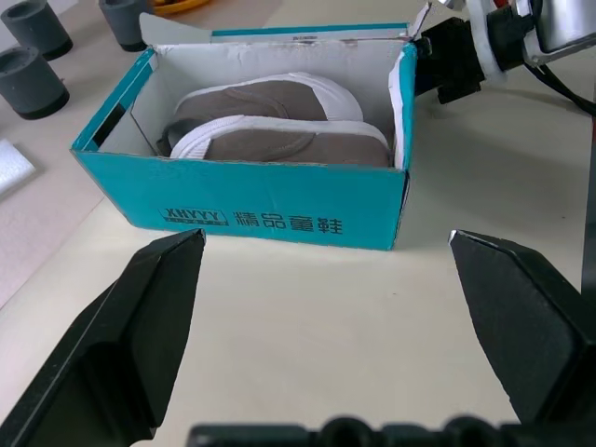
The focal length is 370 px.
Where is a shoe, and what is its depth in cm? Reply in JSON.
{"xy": [230, 139], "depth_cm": 26.1}
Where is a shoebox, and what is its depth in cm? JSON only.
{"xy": [345, 205], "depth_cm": 23.6}
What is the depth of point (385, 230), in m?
0.250
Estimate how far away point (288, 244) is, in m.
0.284
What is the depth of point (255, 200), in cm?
24.8
